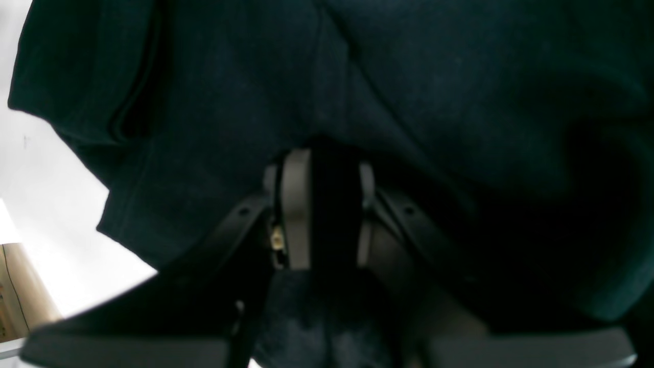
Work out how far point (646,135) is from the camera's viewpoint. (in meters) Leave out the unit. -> 0.071
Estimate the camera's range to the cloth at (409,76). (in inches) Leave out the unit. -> 3.7
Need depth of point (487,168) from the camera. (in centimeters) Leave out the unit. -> 9.0
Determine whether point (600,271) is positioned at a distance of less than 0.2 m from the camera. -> yes
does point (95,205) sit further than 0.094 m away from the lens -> yes
